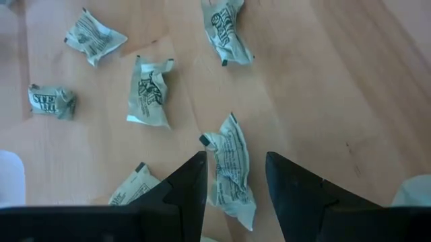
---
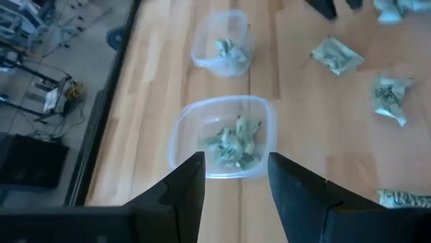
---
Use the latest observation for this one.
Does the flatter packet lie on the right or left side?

Right.

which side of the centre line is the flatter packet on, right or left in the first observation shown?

Left.

